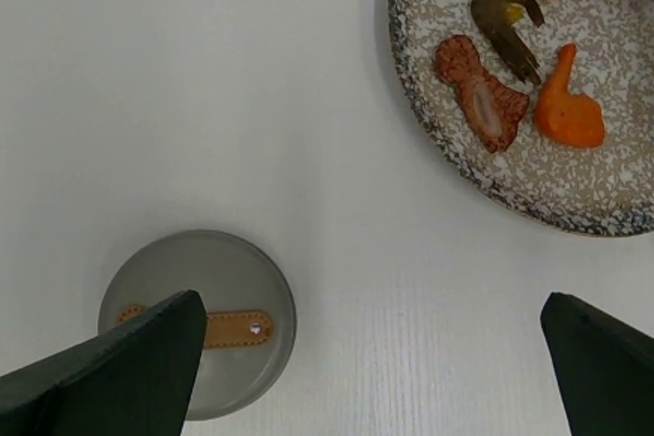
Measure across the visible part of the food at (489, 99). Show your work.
Physical size ≈ 7.4 cm
Edge pixels: (447, 41), (515, 134)
Size in pixels = √((515 - 447)² + (134 - 41)²) = 115 px
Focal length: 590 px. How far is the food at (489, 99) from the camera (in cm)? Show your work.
Depth = focal length · physical size / size in pixels = 590 · 7.4 / 115 = 38.0 cm
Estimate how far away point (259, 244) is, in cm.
35.3
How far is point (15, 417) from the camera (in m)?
0.074
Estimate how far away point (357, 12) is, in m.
0.379
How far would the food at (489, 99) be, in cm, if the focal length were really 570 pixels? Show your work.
Depth = focal length · physical size / size in pixels = 570 · 7.4 / 115 = 36.7 cm
